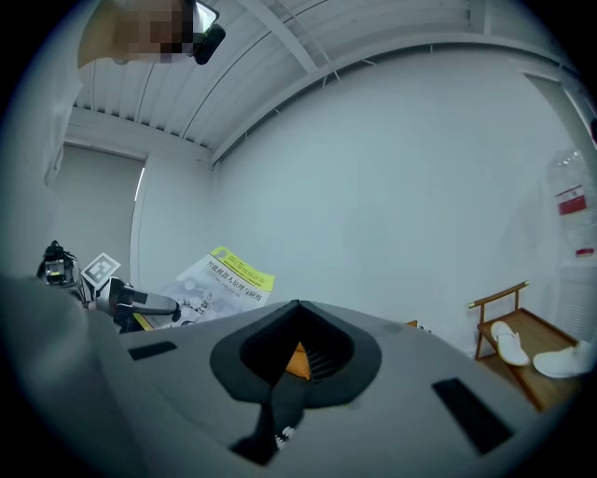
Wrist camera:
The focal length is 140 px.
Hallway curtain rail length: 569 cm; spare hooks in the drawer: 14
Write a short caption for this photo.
A fisheye view from a gripper shows a white-walled room with a book, a second robotic device and a pair of white shoes on a wooden rack.
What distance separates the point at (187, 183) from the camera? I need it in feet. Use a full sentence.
The point at (187, 183) appears at a camera distance of 4.7 feet.
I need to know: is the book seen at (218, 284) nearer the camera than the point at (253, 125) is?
yes
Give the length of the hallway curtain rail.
The hallway curtain rail is 569 cm long.
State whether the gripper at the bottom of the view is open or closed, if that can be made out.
It can't be made out for certain, because the gripper's jaws aren't clearly visible in this view.
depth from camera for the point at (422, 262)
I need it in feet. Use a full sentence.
The point at (422, 262) sits 2.0 feet from the camera.
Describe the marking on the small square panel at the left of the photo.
A black-and-white fiducial marker pattern
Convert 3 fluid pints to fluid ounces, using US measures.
Three US pints equal 48 US fluid ounces.
